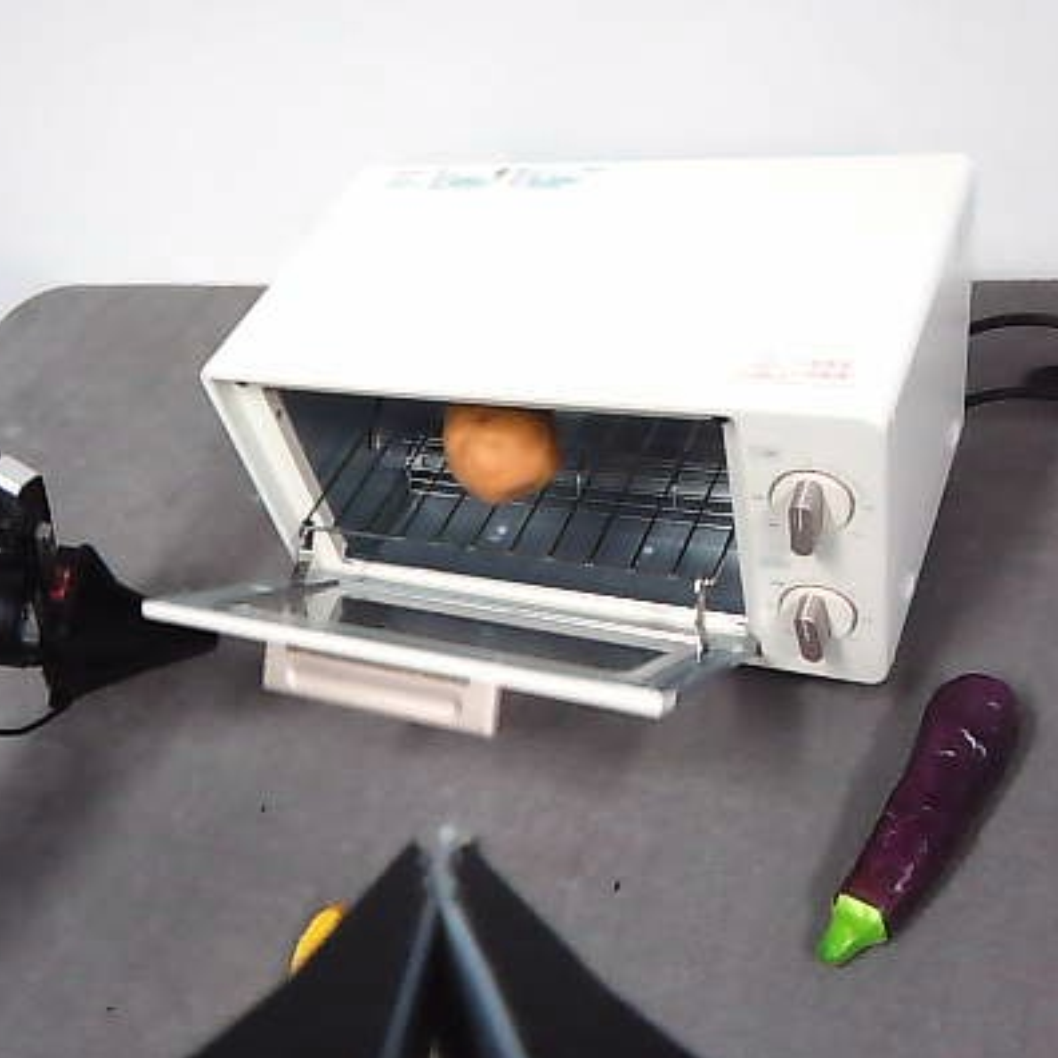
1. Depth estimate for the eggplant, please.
roughly 57.5 cm
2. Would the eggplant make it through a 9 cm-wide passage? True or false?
true
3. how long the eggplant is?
roughly 15.1 cm
